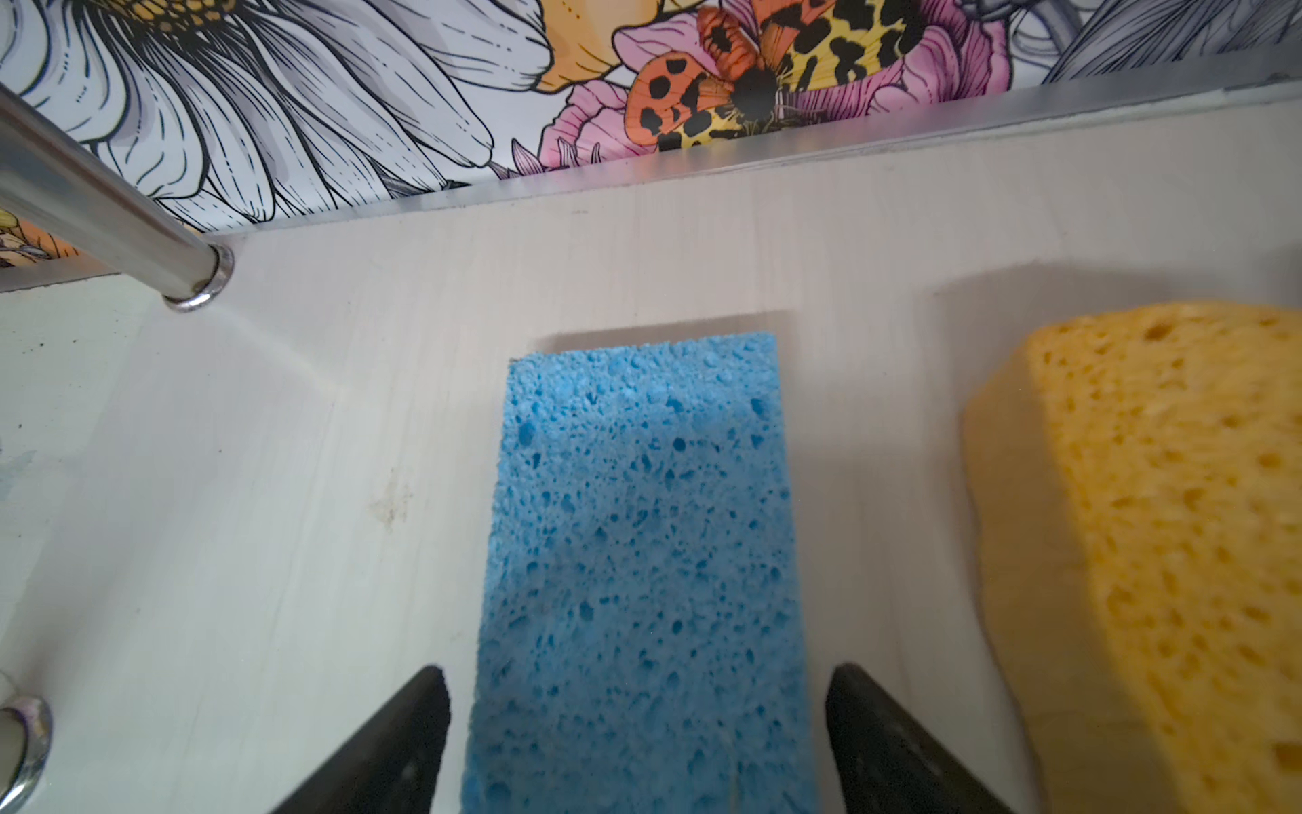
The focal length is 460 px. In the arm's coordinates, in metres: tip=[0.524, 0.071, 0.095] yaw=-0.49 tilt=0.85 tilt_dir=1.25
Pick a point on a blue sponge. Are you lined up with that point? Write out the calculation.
Blue sponge: pixel (644, 702)
Spot straight below the gripper: (637, 689)
Error right in the image ≈ 0.002 m
Error up in the image ≈ -0.002 m
Image right, in the arm's axes = (cos(yaw), sin(yaw)) = (cos(-0.49), sin(-0.49)) = (0.882, -0.471)
Image up, in the arm's axes = (-sin(yaw), cos(yaw)) = (0.471, 0.882)
Move = error right * image right + error up * image up = 0.002 * (0.882, -0.471) + (-0.002) * (0.471, 0.882) = (0.001, -0.003) m
Target = tip + move = (0.524, 0.071) + (0.001, -0.003) = (0.525, 0.068) m
Distance to move = sqrt(0.001^2 + (-0.003)^2) = 0.003 m
Lined up (within 0.02 m)? 0.003 < 0.02, so yes
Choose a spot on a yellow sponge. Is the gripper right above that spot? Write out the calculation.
Yellow sponge: pixel (1132, 433)
Spot straight below the gripper: (637, 689)
Error right in the image ≈ 0.095 m
Error up in the image ≈ 0.041 m
Image right, in the arm's axes = (cos(yaw), sin(yaw)) = (cos(-0.49), sin(-0.49)) = (0.882, -0.471)
Image up, in the arm's axes = (-sin(yaw), cos(yaw)) = (0.471, 0.882)
Move = error right * image right + error up * image up = 0.095 * (0.882, -0.471) + 0.041 * (0.471, 0.882) = (0.103, -0.009) m
Target = tip + move = (0.524, 0.071) + (0.103, -0.009) = (0.627, 0.062) m
Distance to move = sqrt(0.103^2 + (-0.009)^2) = 0.103 m
Lined up (within 0.02 m)? 0.103 >= 0.02, so no
